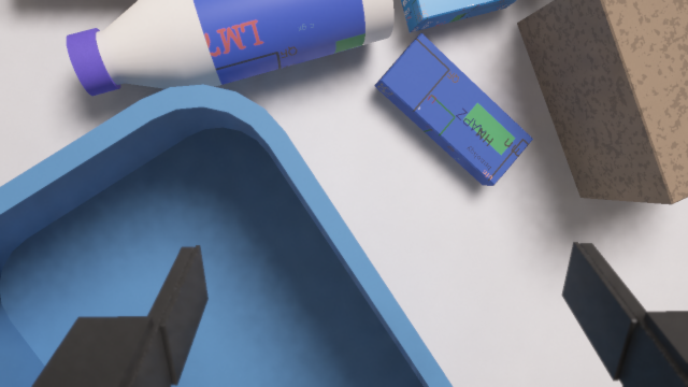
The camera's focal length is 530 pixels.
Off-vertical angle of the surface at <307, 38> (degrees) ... 41
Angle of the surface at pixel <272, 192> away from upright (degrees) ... 90
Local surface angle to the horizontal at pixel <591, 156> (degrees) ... 90
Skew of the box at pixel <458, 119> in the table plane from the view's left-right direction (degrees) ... 41
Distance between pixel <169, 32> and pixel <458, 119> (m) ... 0.16
